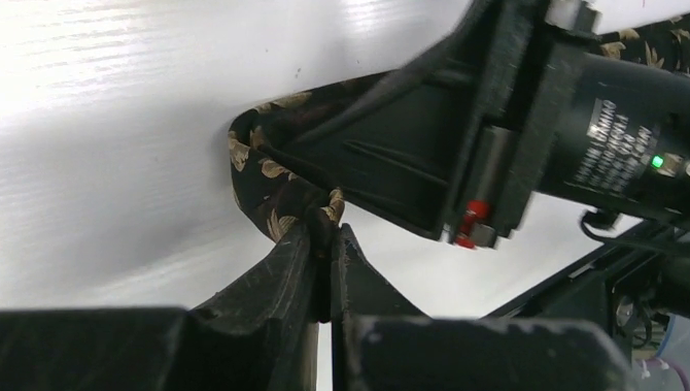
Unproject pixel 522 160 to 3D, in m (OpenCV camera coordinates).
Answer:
(0.061, -0.012, 0.152)

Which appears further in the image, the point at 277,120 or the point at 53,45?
the point at 277,120

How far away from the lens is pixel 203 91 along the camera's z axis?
19.8 cm

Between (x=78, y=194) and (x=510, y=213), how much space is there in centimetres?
16.8

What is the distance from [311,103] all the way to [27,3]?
119 millimetres

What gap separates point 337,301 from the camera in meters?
0.08

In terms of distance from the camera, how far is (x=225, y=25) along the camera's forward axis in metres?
0.20

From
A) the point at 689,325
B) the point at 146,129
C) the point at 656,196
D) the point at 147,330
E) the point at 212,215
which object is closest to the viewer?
the point at 147,330

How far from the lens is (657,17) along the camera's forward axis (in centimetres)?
40.3

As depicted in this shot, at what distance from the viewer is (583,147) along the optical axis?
155mm

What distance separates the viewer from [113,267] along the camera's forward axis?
190 mm

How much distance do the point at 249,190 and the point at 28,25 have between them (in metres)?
0.10

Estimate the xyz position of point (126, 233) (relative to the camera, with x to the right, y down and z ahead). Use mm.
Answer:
(-94, 16, 190)

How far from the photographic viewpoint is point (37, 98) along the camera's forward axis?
165 mm

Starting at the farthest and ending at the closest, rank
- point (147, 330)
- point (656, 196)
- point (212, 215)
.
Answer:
point (212, 215) > point (656, 196) > point (147, 330)

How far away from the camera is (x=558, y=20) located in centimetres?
13.3

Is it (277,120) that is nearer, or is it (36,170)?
(36,170)

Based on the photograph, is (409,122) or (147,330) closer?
(147,330)

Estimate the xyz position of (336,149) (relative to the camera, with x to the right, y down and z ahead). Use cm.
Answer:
(-0.4, -2.0, 18.7)

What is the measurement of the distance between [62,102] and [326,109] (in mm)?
111

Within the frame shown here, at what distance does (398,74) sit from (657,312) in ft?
1.53

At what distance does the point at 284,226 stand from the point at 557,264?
30.5 centimetres

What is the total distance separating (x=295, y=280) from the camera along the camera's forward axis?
3.68 inches
